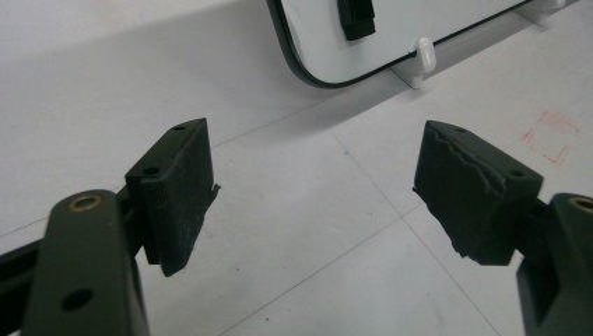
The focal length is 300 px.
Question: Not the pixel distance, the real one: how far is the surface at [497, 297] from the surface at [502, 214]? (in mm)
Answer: about 101 mm

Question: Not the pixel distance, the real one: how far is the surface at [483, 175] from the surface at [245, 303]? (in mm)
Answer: about 111 mm

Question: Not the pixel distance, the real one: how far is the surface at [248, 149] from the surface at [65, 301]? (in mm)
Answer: about 139 mm

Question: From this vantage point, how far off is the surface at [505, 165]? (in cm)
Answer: about 7.8 cm

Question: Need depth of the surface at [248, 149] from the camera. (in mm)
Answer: about 184 mm

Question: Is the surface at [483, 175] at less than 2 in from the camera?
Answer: no

